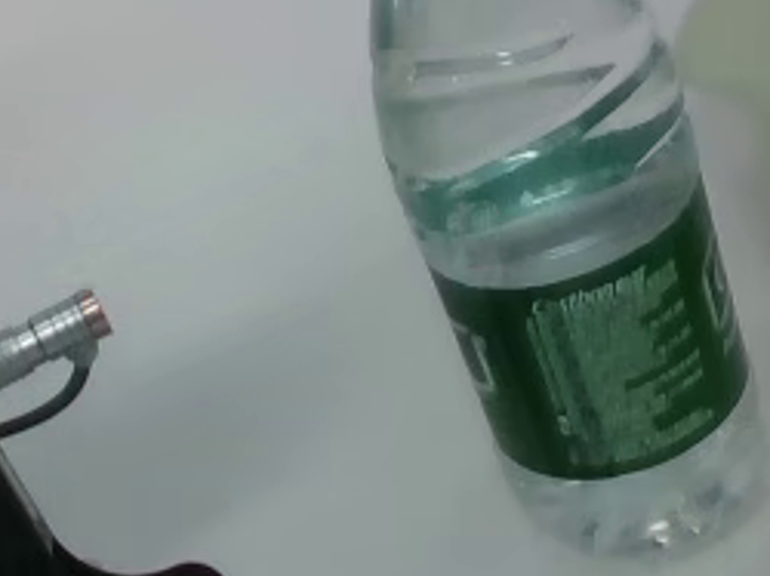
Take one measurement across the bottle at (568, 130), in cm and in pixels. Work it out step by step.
True size ≈ 5.8 cm
Endpoints: (398, 191), (679, 91)
Size in the image = √((679 − 398)² + (191 − 91)²) = 298 px
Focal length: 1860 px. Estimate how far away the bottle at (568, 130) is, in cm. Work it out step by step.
Depth = focal length × true size / size in the image = 1860 × 5.8 / 298 = 36.2 cm
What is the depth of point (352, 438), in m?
0.484
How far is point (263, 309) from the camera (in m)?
0.544
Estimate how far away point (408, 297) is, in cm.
52.3
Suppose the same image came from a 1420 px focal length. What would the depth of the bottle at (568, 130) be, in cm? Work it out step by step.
Depth = focal length × true size / size in the image = 1420 × 5.8 / 298 = 27.6 cm
